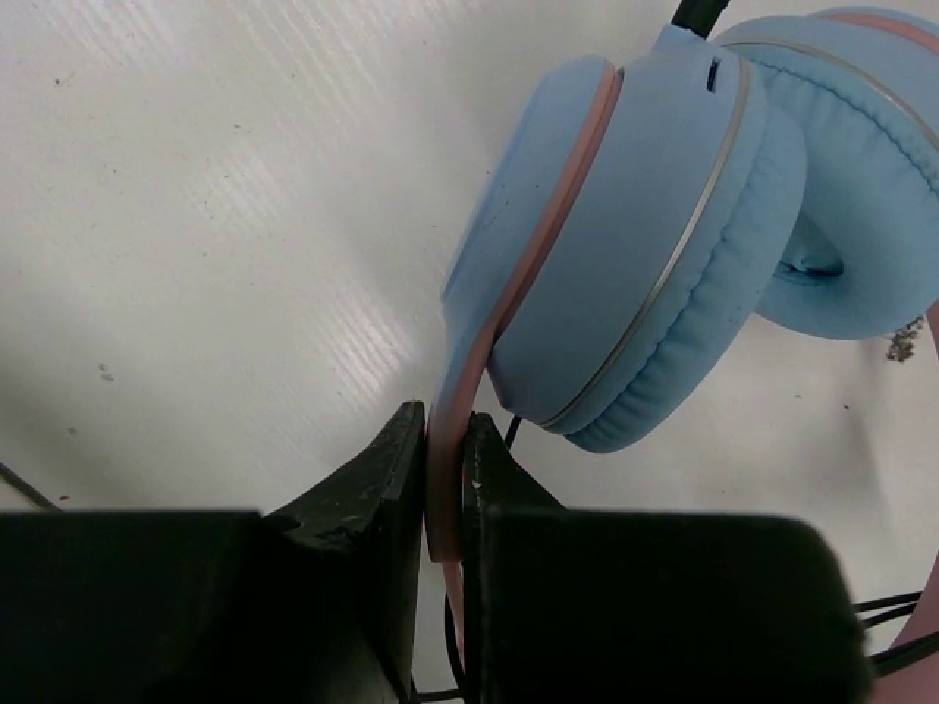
The real-world width of the blue ear cup at <669, 245> is close to 4cm.
The scene depth at the blue ear cup at <669, 245> is 9cm.
A ruler laid along the blue ear cup at <669, 245> would read about 8cm.
The blue ear cup at <669, 245> and the headphones at <690, 189> sit about 1cm from each other.
The distance between the lens and the headphones is 9cm.
